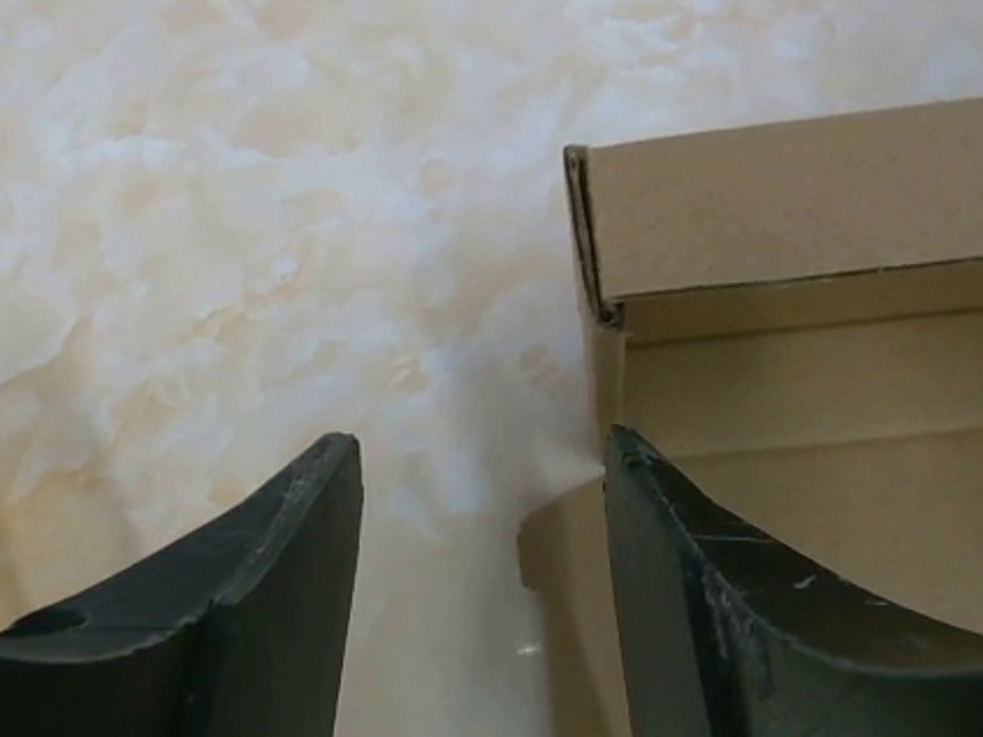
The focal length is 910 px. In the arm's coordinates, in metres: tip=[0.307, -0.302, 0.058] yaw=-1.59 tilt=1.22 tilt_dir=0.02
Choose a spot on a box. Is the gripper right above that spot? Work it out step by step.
Box: pixel (907, 330)
Going straight down, the gripper lands at: (502, 500)
Offset right in the image ≈ 0.085 m
Offset up in the image ≈ 0.035 m
Image right, in the arm's axes = (cos(yaw), sin(yaw)) = (cos(-1.59), sin(-1.59)) = (-0.019, -1.000)
Image up, in the arm's axes = (-sin(yaw), cos(yaw)) = (1.000, -0.019)
Move = offset right × image right + offset up × image up = 0.085 × (-0.019, -1.000) + 0.035 × (1.000, -0.019) = (0.033, -0.086) m
Target = tip + move = (0.307, -0.302) + (0.033, -0.086) = (0.340, -0.388) m
Length of the move = √(0.033² + (-0.086)²) = 0.092 m
Lined up (within 0.02 m)? 0.092 ≥ 0.02, so no
